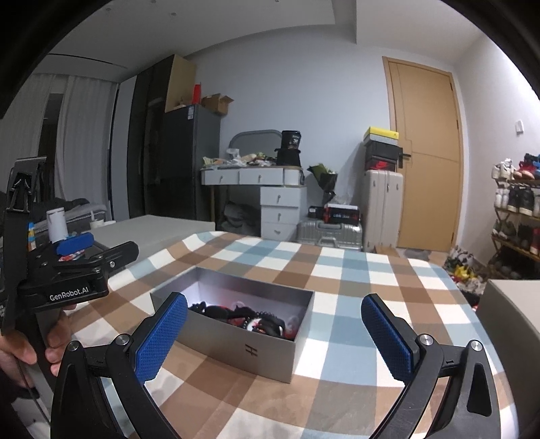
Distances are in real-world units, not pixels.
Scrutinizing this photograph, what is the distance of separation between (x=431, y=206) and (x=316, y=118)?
152.0 centimetres

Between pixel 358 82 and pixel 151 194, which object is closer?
pixel 358 82

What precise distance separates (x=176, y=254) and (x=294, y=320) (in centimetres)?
36.7

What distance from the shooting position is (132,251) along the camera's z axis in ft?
0.511

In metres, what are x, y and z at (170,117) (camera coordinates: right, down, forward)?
(-1.129, -1.260, 1.779)

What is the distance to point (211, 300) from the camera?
0.303m

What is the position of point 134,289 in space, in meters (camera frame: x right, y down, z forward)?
(-0.272, 0.107, 0.324)

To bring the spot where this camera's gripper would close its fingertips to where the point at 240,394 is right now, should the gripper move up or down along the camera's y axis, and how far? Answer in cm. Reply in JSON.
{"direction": "down", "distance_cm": 12.1}

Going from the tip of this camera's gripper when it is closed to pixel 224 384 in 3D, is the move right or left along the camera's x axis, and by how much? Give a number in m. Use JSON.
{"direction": "left", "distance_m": 0.053}

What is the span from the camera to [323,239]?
1435 mm

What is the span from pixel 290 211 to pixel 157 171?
162.9 centimetres

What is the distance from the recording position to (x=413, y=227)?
1852mm

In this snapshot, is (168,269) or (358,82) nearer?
(168,269)

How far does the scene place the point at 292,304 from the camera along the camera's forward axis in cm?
25.8

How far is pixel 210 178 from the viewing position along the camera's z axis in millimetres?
1862

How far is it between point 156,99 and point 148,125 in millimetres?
345

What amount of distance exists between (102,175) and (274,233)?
2.838 meters

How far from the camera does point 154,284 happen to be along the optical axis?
13.88 inches

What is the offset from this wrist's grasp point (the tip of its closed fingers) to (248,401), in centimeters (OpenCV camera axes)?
(-2.7, 12.3, 2.1)

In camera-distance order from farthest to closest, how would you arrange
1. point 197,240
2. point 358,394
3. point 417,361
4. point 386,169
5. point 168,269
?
1. point 386,169
2. point 197,240
3. point 168,269
4. point 358,394
5. point 417,361

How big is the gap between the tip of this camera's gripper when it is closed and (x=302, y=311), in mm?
144

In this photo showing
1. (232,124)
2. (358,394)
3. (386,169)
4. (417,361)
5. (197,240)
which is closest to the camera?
(417,361)

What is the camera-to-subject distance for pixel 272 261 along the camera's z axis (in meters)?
0.497

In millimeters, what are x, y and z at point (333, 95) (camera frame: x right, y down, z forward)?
(602, -1427, 1746)

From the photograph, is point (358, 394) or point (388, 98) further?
point (388, 98)

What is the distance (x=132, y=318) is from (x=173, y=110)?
89.14 inches

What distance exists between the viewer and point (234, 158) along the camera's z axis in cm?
183.3
